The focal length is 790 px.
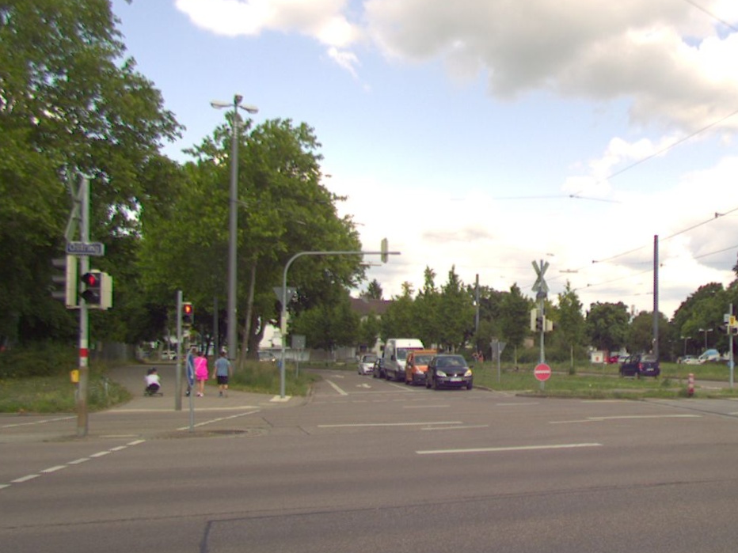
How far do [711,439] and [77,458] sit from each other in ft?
31.7

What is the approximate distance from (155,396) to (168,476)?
61.1 feet

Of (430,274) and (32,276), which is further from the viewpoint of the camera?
(430,274)

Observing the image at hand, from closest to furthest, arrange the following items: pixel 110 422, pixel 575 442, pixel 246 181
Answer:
pixel 575 442, pixel 110 422, pixel 246 181

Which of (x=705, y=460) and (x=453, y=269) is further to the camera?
(x=453, y=269)

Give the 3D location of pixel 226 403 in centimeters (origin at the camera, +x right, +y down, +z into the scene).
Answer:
(-471, 419, 2771)

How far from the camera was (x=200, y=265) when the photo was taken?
47.4m

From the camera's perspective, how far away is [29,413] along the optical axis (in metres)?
21.9

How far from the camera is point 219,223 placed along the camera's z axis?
38.2 metres

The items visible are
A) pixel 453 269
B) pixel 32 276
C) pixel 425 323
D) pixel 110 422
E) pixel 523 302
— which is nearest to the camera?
pixel 110 422

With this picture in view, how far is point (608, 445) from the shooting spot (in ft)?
39.1

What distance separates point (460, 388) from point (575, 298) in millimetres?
22515

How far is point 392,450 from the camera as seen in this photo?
12.0 metres

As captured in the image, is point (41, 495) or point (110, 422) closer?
point (41, 495)

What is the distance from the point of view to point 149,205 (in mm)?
29014

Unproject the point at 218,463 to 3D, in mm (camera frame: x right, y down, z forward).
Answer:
(-1933, 2408, 10750)

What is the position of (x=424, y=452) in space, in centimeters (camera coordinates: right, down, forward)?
(84, 255, 1168)

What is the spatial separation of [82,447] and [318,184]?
30112mm

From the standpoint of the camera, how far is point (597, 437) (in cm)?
1316

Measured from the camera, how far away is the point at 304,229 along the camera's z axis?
42.5m

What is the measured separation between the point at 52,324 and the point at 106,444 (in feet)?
88.6

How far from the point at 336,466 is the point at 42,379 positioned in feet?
91.1

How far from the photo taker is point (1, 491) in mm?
8971
